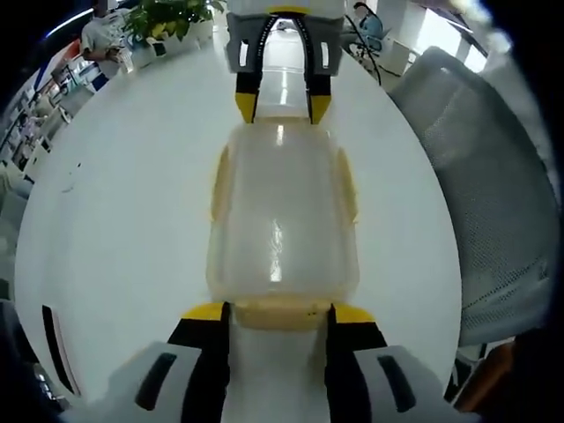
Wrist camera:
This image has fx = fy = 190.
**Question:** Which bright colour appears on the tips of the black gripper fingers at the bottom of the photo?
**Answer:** Yellow

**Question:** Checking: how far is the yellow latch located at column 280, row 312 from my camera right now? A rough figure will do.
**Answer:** roughly 105 mm

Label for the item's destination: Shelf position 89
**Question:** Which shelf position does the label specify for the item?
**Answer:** Shelf position 89

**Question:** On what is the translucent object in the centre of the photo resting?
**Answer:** It is resting on a white table.

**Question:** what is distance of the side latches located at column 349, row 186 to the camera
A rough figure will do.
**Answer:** roughly 153 mm

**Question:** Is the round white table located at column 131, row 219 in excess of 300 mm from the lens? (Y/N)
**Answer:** N

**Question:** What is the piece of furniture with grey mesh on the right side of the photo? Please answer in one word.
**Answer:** Chair

